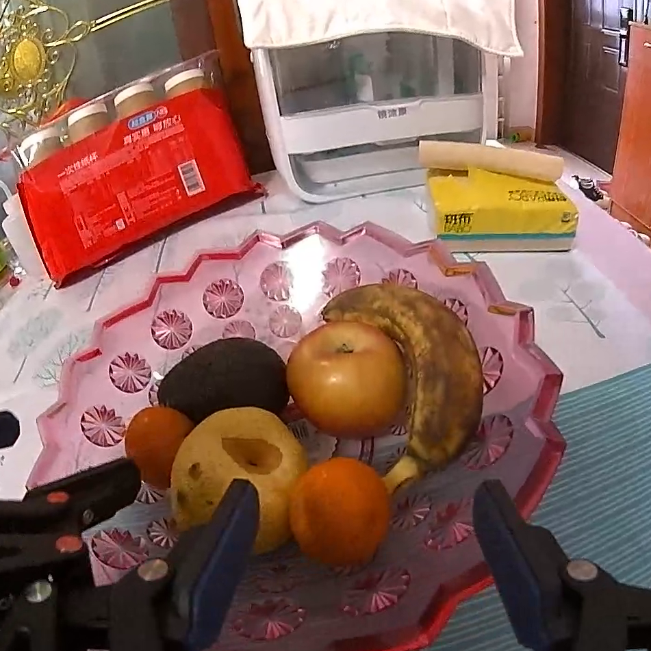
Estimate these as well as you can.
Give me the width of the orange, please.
I'd say 42mm.

